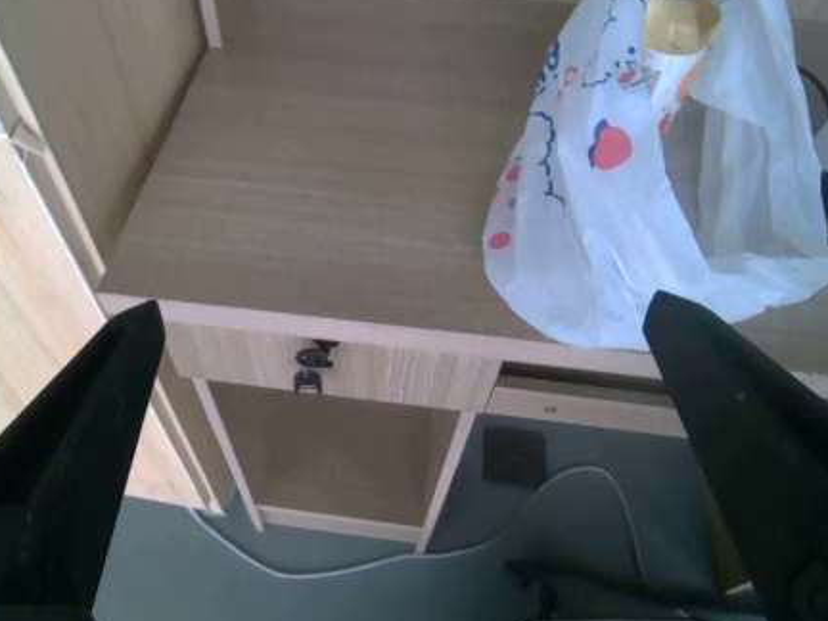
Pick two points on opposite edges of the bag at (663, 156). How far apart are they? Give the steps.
Physical span ≈ 24.7 cm
Opposite edges: (493, 200), (807, 120)
Span in the image = √((807 - 493)² + (200 - 120)²) = 324 px
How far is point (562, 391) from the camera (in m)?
0.565
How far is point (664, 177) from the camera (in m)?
0.370
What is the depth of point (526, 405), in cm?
58.7
